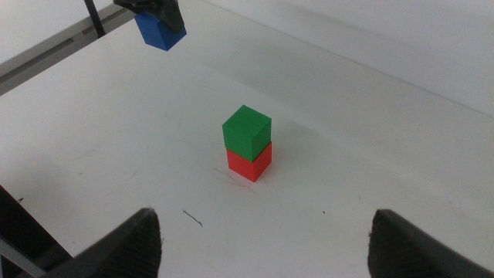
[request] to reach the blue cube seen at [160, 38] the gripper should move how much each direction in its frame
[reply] You'd move 130 millimetres left, 38 millimetres up and 412 millimetres forward.
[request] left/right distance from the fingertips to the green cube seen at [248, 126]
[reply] Probably 5 millimetres left.
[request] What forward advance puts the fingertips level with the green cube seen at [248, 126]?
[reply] 357 millimetres along the approach axis.
